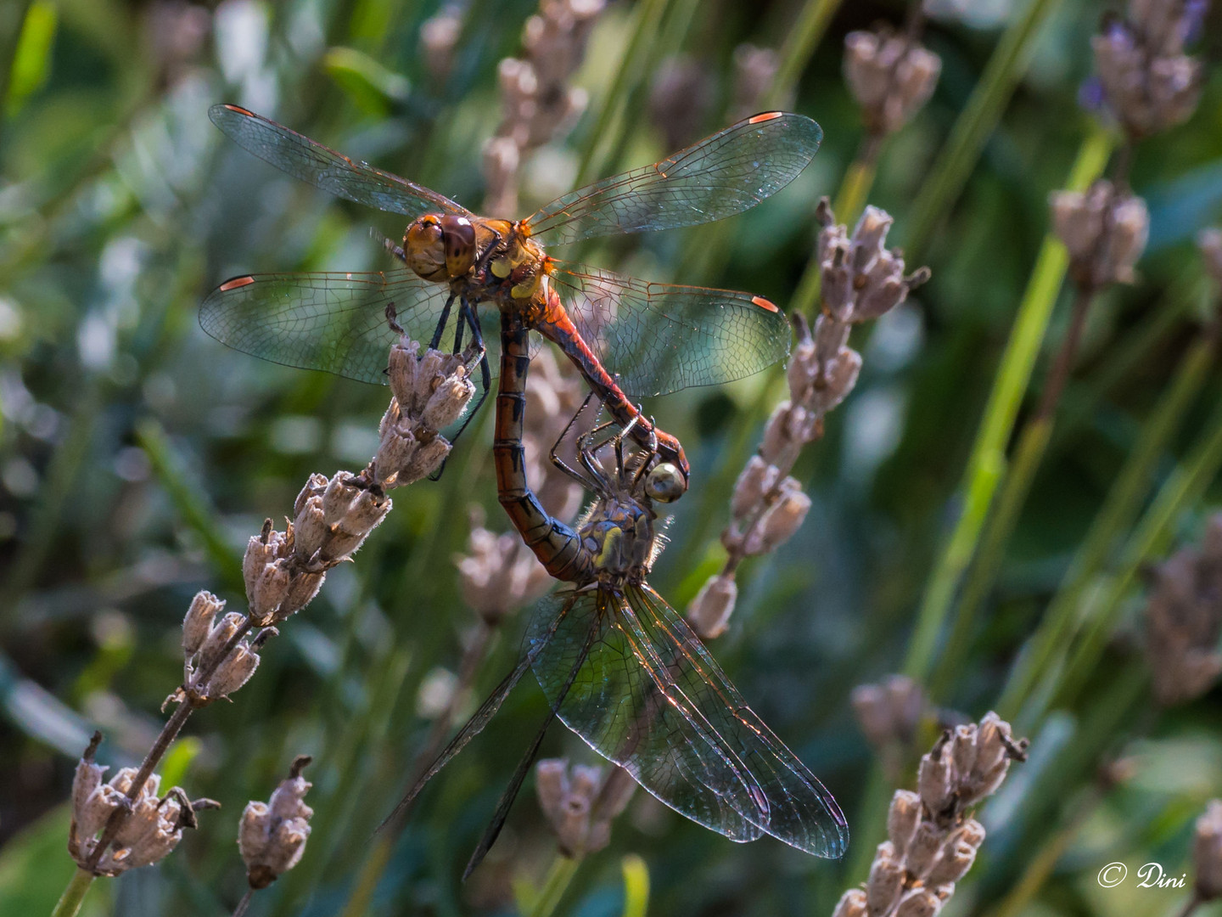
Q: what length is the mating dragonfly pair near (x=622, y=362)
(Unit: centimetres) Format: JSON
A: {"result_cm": 8.0}
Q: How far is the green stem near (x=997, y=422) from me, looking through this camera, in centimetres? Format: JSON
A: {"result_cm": 17.2}
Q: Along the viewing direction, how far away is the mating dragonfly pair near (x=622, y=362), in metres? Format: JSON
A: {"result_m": 0.173}
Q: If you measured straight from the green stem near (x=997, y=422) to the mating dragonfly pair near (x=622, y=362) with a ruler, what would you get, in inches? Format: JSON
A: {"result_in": 1.4}
